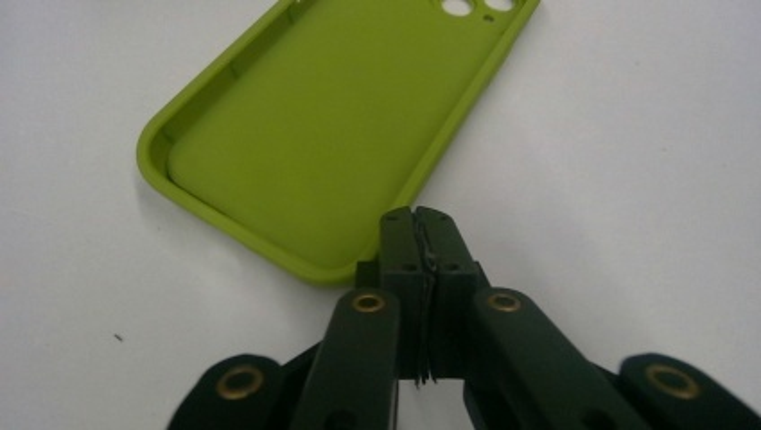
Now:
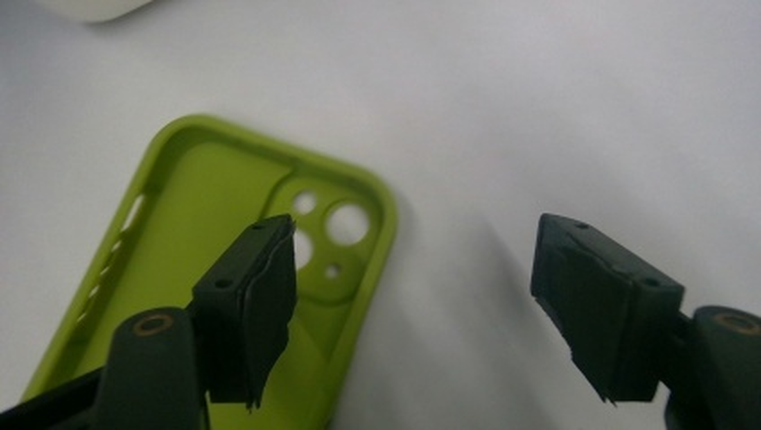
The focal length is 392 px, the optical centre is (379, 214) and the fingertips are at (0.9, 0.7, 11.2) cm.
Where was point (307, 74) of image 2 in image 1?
out of view
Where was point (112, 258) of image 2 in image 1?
[294, 4]
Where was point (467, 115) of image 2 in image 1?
out of view
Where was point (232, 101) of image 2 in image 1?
out of view
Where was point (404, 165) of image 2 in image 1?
out of view
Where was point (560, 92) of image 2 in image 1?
out of view
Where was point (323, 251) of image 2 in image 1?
[481, 8]
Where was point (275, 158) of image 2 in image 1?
out of view
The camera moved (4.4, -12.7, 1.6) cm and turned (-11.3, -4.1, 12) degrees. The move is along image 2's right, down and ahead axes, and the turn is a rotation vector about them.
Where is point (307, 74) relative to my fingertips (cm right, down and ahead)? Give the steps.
Same point in image 1: out of view, so can't triangulate
Estimated depth ≈ 13.3 cm
Right of the camera = (x - centre x) × depth / focal length = (307 - 379) × 13.3 / 392 = -2.4 cm
Down from the camera = (y - centre y) × depth / focal length = (74 - 214) × 13.3 / 392 = -4.8 cm
Offset = (right, down, depth) - fingertips = (-2.4, -4.8, 13.3) - (0.9, 0.7, 11.2) = (-3.3, -5.5, 2.1) cm
Between the fingers? no
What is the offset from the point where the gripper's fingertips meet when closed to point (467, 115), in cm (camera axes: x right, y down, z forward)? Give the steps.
Same point in image 1: out of view, so can't triangulate
Estimated depth ≈ 12.7 cm
Right of the camera = (x - centre x) × depth / focal length = (467 - 379) × 12.7 / 392 = 2.9 cm
Down from the camera = (y - centre y) × depth / focal length = (115 - 214) × 12.7 / 392 = -3.2 cm
Offset = (right, down, depth) - fingertips = (2.9, -3.2, 12.7) - (0.9, 0.7, 11.2) = (2.0, -3.9, 1.5) cm
Between the fingers? no
